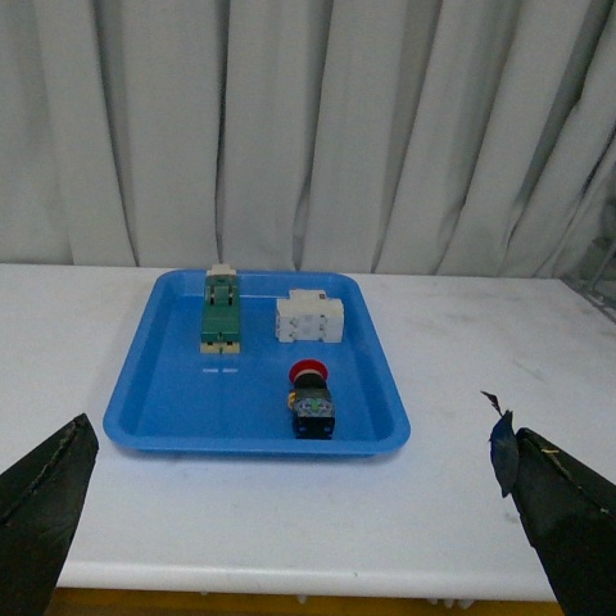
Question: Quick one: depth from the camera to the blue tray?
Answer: 20.2 inches.

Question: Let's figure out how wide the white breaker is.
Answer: 3.0 inches.

